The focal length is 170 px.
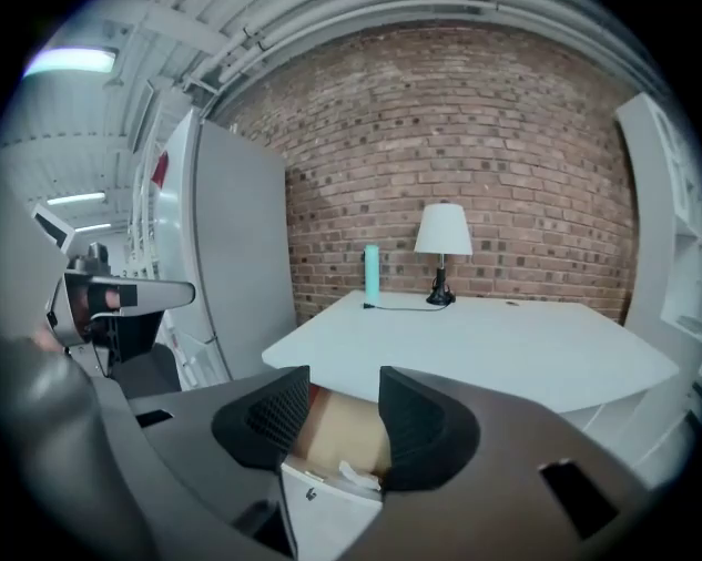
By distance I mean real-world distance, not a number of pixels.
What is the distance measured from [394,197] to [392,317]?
20.76 inches

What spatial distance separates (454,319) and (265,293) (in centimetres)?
77.8

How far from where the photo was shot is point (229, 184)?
510 millimetres

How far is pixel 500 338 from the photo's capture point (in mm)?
337

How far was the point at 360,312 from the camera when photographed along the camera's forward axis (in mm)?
576

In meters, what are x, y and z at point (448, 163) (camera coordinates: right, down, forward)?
(0.420, -0.505, 0.582)

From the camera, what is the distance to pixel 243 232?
60.6 centimetres

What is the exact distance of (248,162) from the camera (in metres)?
0.57

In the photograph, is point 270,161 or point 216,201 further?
point 270,161

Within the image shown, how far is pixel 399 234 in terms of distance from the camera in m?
0.73

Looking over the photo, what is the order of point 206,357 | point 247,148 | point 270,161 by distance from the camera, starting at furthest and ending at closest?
point 270,161
point 247,148
point 206,357

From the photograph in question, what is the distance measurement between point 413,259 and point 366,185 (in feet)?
1.34

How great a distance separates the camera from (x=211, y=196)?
1.485 feet

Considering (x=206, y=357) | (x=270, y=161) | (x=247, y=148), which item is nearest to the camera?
(x=206, y=357)

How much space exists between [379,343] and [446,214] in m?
0.46

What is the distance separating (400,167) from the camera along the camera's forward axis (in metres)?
0.66

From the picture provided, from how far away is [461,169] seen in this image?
56.7 centimetres

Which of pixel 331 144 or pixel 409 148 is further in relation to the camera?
pixel 331 144

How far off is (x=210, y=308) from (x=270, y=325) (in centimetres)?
32.4

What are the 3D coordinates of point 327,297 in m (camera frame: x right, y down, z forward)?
(-0.131, 0.097, 0.931)

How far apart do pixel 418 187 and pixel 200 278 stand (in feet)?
3.01

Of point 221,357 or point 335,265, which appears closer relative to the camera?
point 221,357

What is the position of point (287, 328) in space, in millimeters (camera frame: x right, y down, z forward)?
(-358, 273, 893)
